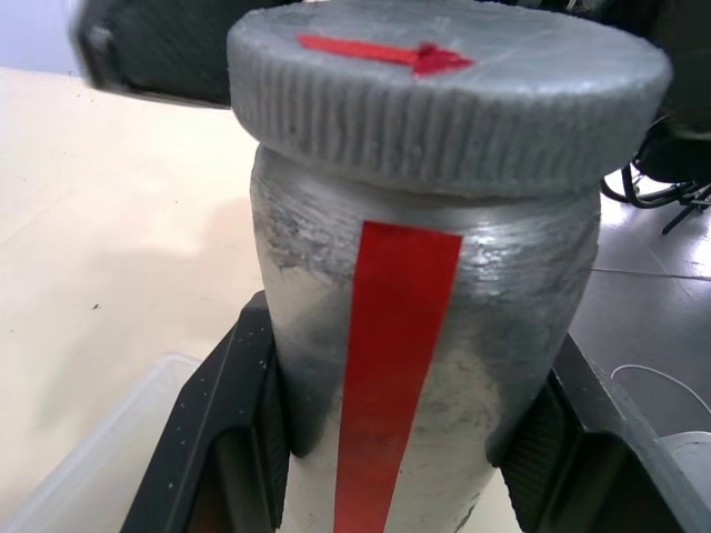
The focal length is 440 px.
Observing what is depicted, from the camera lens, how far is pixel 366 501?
0.073 meters

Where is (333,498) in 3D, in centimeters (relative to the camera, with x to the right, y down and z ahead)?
(-0.4, 4.0, 7.5)

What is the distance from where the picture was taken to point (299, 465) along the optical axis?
7.8cm

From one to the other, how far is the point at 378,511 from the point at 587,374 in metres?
0.041

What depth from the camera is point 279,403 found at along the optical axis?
0.069 metres

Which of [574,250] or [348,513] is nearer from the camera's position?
[574,250]

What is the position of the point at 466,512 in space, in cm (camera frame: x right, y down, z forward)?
(2.1, 4.8, 8.4)

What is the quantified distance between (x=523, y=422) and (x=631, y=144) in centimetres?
4.3

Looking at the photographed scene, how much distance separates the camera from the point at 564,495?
0.063m

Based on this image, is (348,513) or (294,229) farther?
(348,513)

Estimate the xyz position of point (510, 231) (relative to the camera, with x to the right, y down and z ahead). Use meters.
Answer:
(0.018, -0.004, 0.051)

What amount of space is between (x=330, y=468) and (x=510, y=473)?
0.101 feet

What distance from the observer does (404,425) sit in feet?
0.199

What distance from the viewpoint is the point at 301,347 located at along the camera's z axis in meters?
0.060

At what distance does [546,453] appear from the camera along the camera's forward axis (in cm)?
6.3

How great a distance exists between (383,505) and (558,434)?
31 millimetres

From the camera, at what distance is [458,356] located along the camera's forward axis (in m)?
0.055

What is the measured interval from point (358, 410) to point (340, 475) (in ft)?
0.057

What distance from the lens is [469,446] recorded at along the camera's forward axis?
0.065 m
